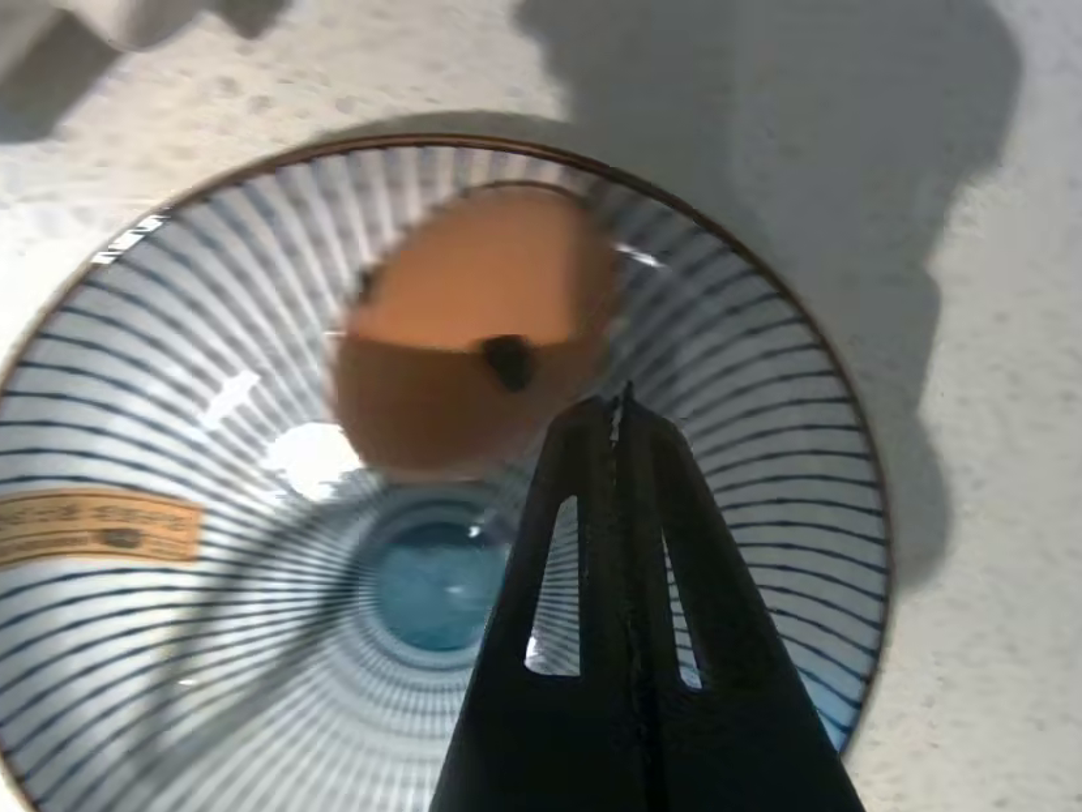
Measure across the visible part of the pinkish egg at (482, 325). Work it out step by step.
Real size ≈ 6.8 cm
Edges: (355, 450), (595, 216)
Apparent size = √((595 - 355)² + (450 - 216)²) = 335 px
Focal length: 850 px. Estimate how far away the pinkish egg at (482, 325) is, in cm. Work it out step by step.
Distance = focal length · real size / apparent size = 850 · 6.8 / 335 = 17.3 cm
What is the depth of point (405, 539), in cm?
18.8
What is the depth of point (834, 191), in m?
0.183
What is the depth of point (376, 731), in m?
0.196
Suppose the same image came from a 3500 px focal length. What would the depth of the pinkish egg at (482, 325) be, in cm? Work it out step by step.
Distance = focal length · real size / apparent size = 3500 · 6.8 / 335 = 71.0 cm
